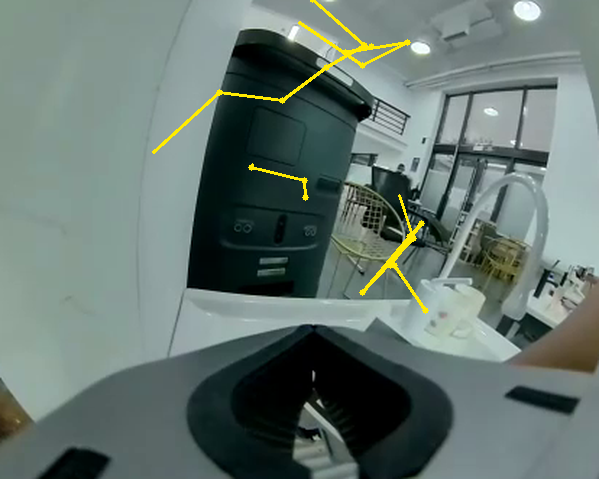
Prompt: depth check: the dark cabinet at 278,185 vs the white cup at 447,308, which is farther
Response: dark cabinet

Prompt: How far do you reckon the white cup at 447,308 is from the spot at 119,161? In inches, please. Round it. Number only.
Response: 21

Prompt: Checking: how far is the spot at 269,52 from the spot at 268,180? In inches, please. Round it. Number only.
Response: 12

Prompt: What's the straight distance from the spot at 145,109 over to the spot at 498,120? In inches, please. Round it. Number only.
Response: 257

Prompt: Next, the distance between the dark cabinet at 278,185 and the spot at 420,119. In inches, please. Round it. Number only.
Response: 275

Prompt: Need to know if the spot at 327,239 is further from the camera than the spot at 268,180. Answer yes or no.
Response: Yes.

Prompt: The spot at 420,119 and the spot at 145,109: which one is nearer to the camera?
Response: spot at 145,109

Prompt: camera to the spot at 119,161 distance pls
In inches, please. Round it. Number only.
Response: 4

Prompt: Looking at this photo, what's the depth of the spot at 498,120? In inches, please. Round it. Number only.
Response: 141

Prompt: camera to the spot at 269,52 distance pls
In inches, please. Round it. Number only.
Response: 16

